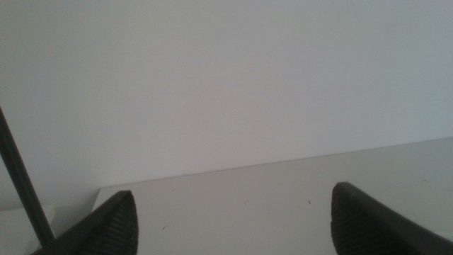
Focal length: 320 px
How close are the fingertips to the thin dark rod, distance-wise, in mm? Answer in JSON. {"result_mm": 385}
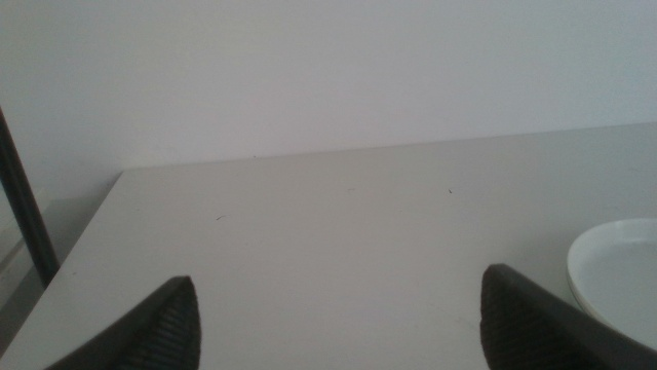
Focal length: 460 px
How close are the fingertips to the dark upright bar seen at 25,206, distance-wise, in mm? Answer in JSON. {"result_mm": 383}
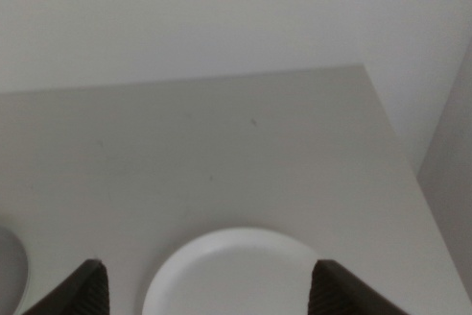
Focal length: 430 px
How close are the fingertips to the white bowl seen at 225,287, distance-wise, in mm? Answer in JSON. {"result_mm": 298}
